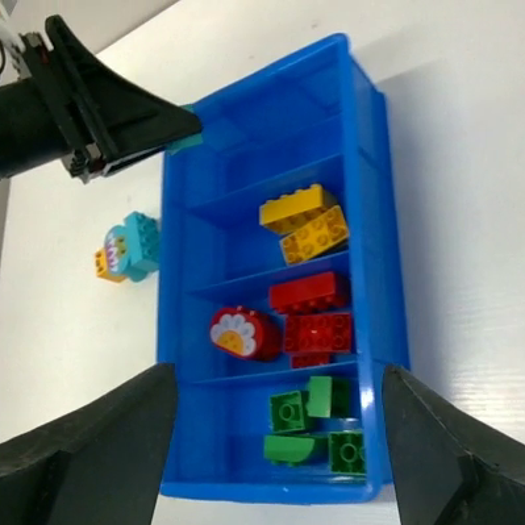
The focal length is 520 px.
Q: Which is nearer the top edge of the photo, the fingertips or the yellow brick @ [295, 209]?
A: the yellow brick @ [295, 209]
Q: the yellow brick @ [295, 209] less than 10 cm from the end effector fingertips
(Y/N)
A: N
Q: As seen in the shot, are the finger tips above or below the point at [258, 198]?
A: below
